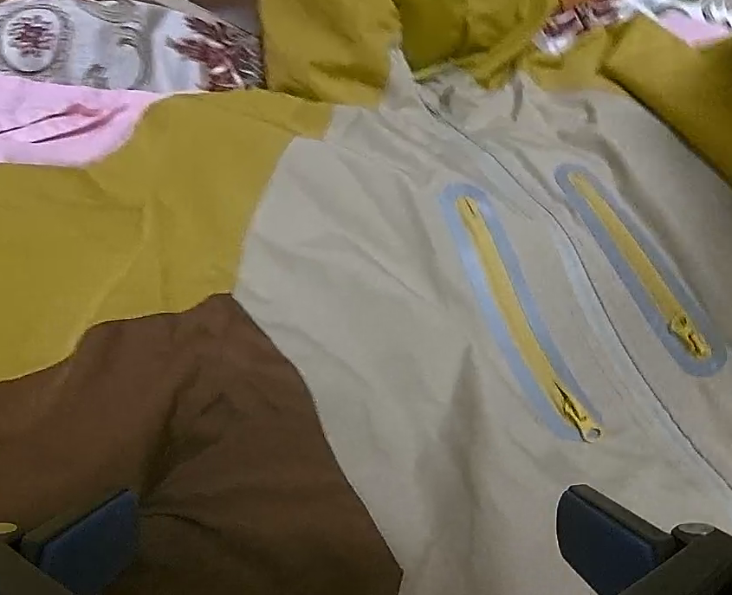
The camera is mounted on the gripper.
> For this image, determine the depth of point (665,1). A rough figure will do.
0.53 meters.
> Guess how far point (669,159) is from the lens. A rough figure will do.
0.40 meters.
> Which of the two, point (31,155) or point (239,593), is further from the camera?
Point (31,155).
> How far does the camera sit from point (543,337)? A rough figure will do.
0.33 meters.
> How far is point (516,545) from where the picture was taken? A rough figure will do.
0.25 meters.
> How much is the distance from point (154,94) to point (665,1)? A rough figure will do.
0.48 meters.
